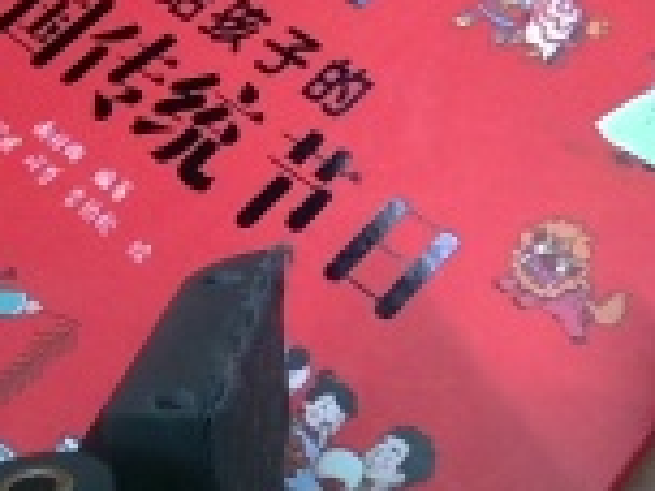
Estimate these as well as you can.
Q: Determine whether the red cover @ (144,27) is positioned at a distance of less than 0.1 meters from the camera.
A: No.
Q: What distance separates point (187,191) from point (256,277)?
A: 5 centimeters.
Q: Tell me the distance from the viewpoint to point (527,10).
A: 14 centimeters.
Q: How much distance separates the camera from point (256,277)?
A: 9 centimeters.
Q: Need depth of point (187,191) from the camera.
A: 14 centimeters.
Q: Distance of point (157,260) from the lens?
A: 13 centimeters.
